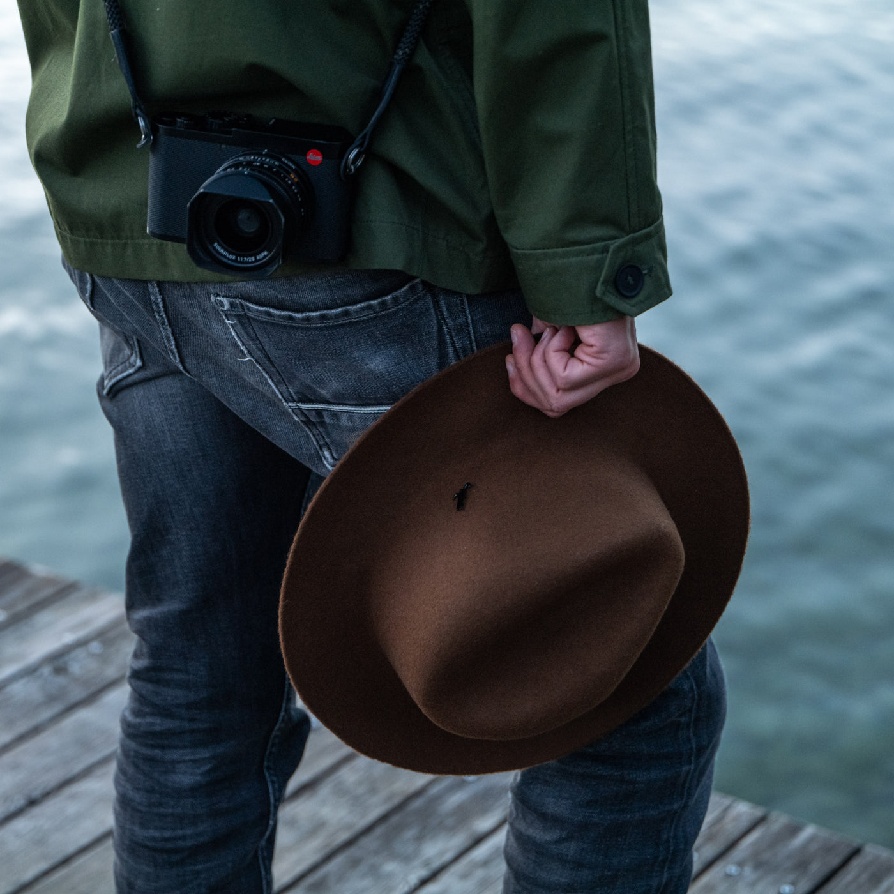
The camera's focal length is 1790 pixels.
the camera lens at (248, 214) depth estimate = 44.4 inches
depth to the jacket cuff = 44.6 inches
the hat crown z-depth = 48.0 inches
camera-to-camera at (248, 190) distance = 43.9 inches
